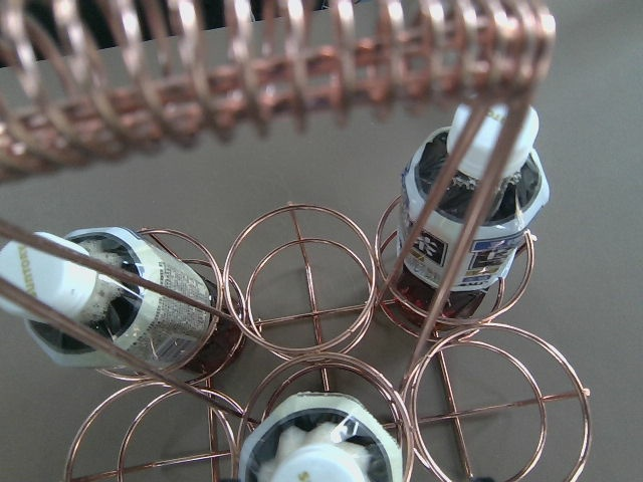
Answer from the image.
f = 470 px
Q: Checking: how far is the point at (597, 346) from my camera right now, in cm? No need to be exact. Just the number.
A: 35
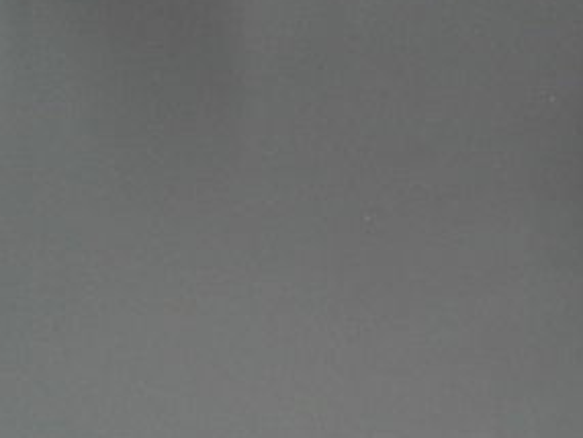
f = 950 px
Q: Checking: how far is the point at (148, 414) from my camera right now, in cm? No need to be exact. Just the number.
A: 38
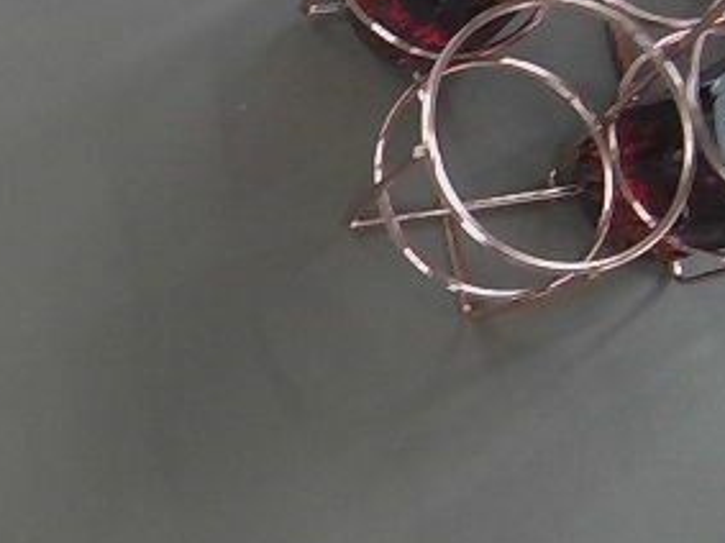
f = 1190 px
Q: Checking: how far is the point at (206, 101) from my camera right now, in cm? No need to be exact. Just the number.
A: 45
